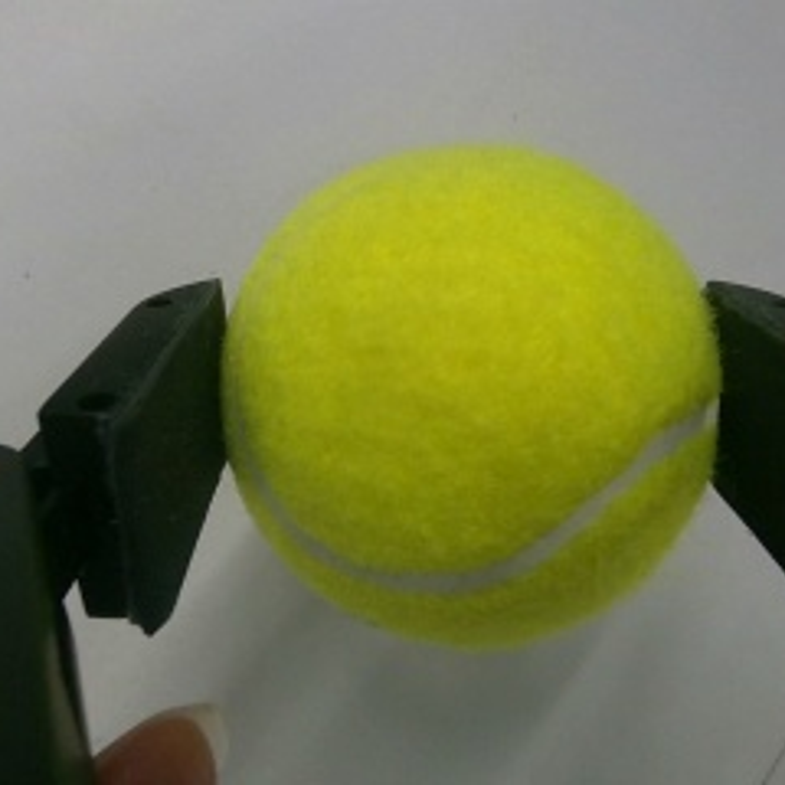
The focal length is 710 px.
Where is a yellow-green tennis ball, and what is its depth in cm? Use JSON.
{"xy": [469, 361], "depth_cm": 6.2}
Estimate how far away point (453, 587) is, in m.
0.069
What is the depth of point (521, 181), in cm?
7.3
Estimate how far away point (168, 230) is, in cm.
16.9
